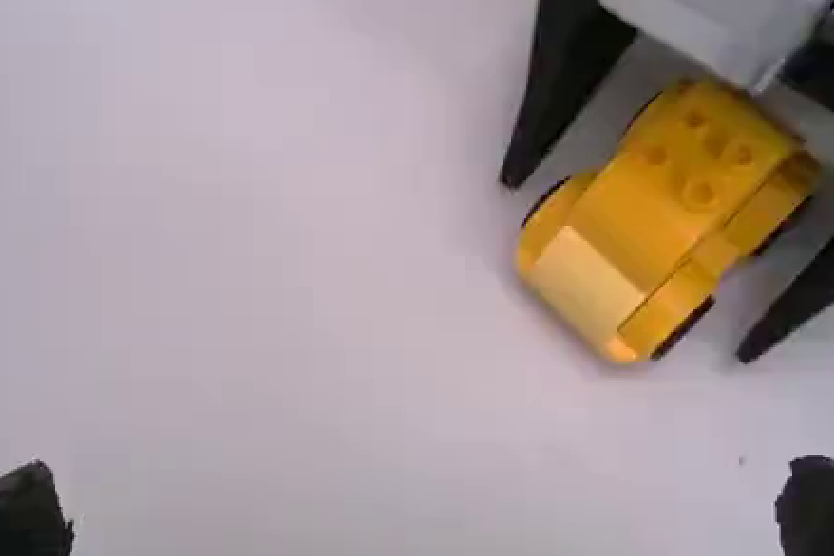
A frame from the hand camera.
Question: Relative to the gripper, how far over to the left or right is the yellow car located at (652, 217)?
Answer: Right 6.4 cm

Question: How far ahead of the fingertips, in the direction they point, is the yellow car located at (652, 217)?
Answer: 11.9 cm

